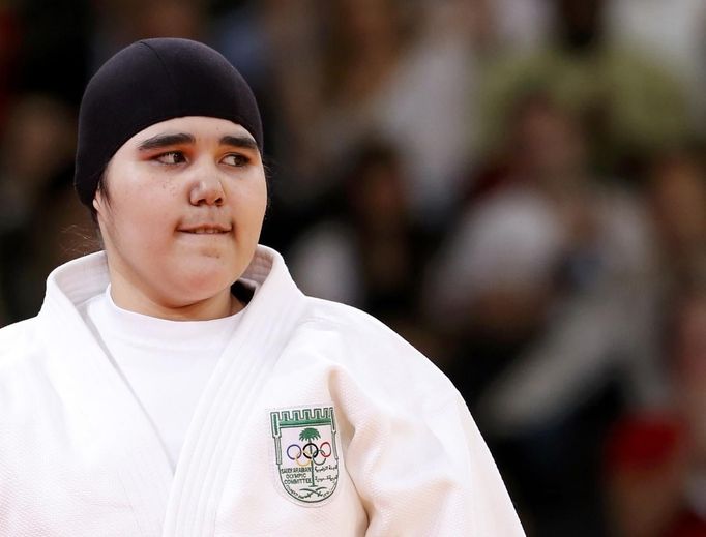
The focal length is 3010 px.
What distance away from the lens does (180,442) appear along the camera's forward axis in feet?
19.1

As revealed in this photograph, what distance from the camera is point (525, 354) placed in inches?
494

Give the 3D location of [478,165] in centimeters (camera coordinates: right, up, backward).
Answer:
(58, 48, -1384)

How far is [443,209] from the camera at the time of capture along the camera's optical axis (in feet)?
44.9

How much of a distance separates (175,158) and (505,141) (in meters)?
7.88

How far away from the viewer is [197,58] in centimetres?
599

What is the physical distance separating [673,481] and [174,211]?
19.4ft

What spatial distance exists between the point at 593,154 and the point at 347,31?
4.20 ft

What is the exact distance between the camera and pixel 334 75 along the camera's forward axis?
1411 cm

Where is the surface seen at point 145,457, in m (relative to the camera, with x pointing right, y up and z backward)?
(-0.39, -0.36, -5.68)

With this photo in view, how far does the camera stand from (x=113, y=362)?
20.0 ft

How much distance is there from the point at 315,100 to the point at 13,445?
8489mm

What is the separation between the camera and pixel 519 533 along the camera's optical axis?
6.09 meters

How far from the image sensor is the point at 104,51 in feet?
45.2

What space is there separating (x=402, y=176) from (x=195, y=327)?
7130 millimetres

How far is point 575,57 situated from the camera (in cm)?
1373

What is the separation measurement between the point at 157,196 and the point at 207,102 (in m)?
0.22

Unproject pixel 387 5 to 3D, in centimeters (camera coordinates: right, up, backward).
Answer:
(16, 124, -1416)

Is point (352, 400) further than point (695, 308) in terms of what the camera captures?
No

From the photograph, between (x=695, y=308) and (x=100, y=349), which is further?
(x=695, y=308)

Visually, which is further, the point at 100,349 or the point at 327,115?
the point at 327,115
